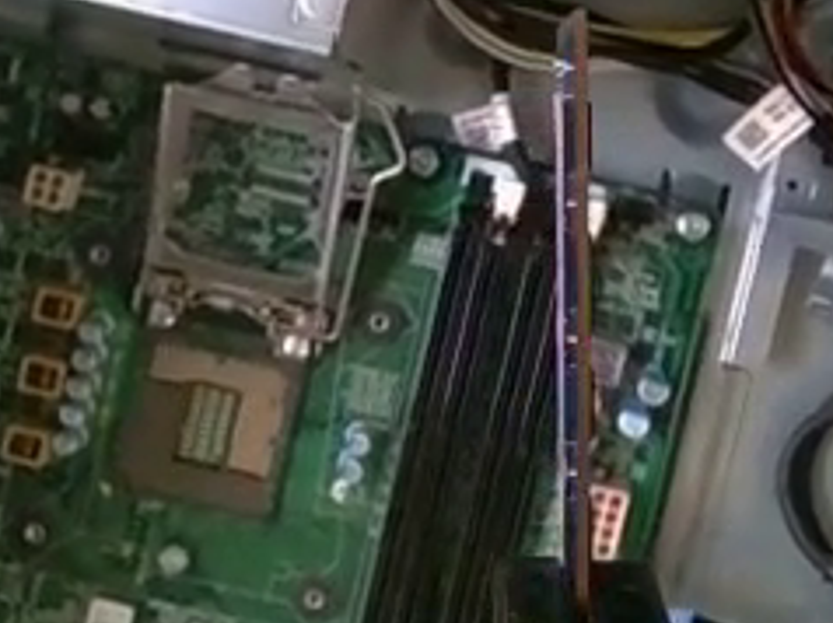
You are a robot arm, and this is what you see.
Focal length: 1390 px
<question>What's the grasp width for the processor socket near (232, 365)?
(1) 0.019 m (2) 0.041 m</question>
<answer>2</answer>
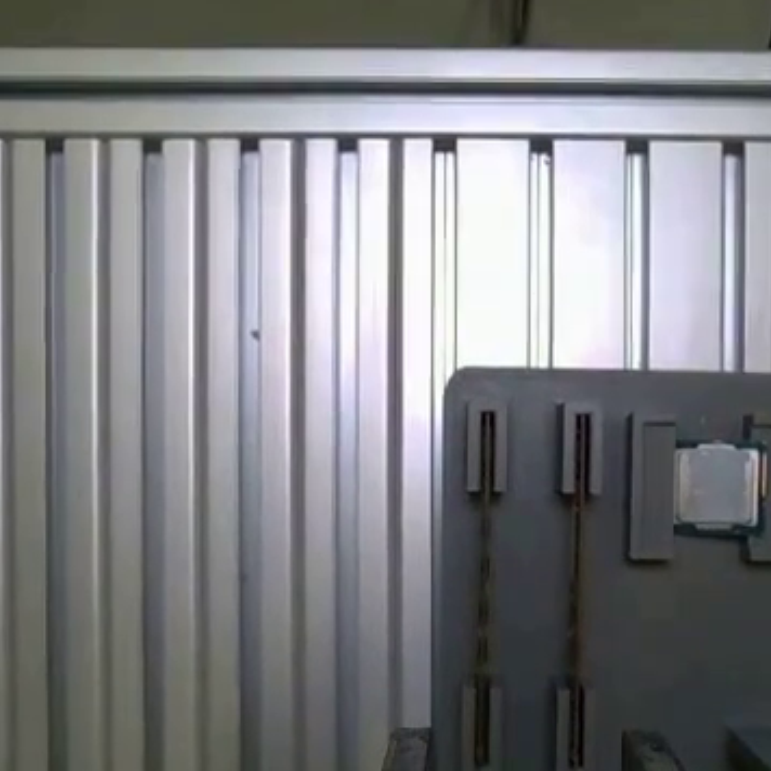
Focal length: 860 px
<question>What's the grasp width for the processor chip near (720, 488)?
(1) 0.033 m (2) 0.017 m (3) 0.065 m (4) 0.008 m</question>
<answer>1</answer>
